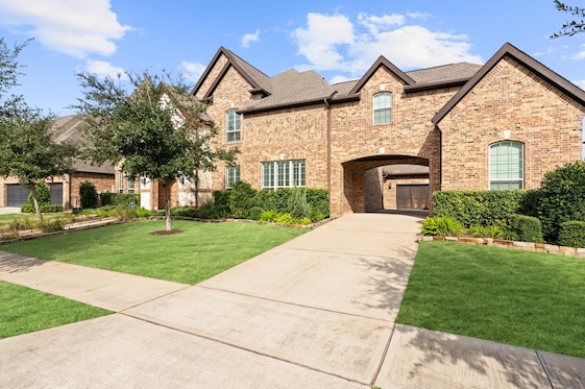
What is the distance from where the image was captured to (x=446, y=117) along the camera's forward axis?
12.1 meters

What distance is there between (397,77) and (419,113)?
7.33 ft

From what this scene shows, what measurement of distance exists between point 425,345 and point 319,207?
12125 millimetres

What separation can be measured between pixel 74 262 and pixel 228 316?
6021mm

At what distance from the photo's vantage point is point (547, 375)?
281 cm

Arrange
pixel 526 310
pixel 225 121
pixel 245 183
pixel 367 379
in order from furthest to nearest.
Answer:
1. pixel 225 121
2. pixel 245 183
3. pixel 526 310
4. pixel 367 379

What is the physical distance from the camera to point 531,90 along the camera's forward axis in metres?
10.9

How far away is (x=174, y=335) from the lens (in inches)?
151

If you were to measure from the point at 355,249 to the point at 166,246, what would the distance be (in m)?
6.05

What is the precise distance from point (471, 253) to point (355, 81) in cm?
1407

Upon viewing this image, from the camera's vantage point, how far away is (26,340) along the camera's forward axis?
3.80 meters

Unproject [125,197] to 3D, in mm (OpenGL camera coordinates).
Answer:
(-13395, -247, -23580)

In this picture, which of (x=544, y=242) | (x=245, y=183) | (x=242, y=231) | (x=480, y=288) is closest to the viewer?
(x=480, y=288)

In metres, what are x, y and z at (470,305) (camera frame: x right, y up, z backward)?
(2.92, -1.81, -4.53)

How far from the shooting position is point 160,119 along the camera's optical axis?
37.5 feet

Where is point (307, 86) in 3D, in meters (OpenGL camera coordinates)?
(1.01, 7.27, -19.08)

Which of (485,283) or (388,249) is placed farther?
(388,249)

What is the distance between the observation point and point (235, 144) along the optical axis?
1984 centimetres

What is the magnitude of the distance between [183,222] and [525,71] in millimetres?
17113

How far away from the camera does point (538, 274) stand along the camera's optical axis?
5.84 metres

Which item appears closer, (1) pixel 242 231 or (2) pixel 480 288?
(2) pixel 480 288

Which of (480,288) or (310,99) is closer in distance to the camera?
(480,288)

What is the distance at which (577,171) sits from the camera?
8.05 meters
